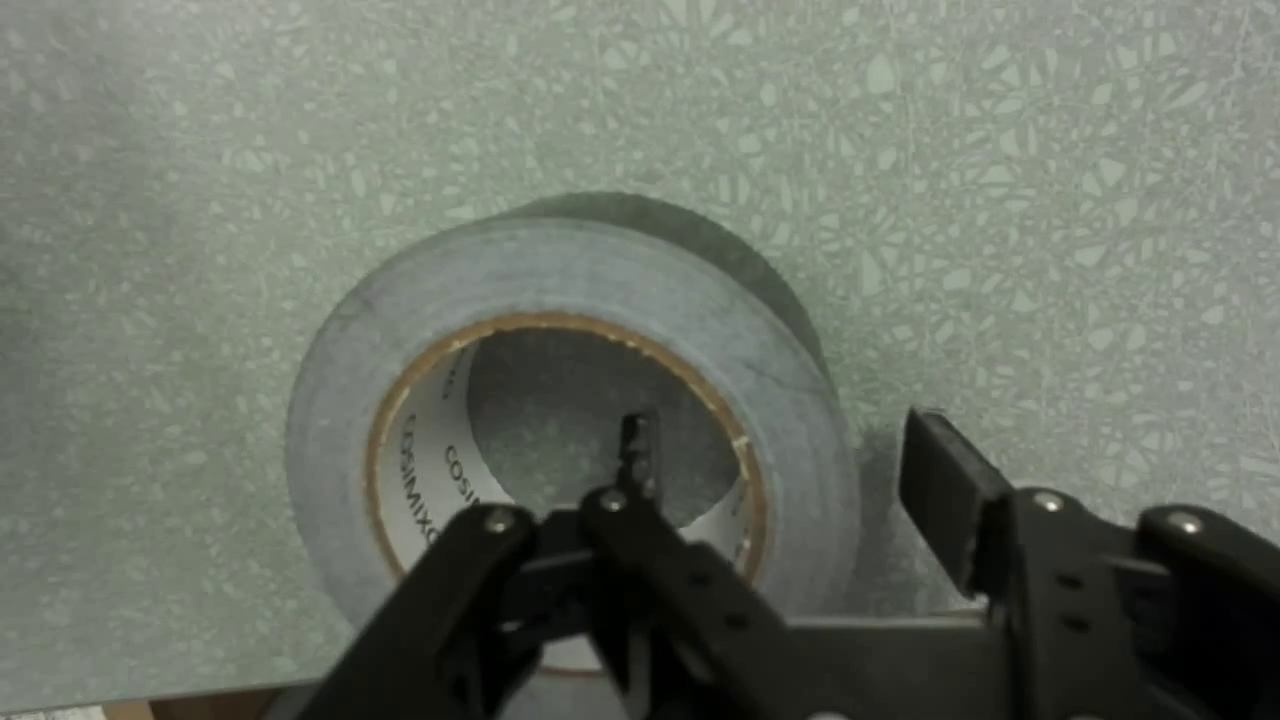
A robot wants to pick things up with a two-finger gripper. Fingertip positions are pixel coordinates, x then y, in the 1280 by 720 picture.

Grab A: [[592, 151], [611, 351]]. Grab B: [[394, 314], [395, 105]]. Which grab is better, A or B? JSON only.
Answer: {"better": "A", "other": "finger_hits_object"}

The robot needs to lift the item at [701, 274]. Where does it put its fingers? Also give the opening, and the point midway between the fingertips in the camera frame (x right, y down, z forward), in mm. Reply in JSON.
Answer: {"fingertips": [[552, 148], [577, 345]], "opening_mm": 43, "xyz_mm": [-17, -25, 160]}

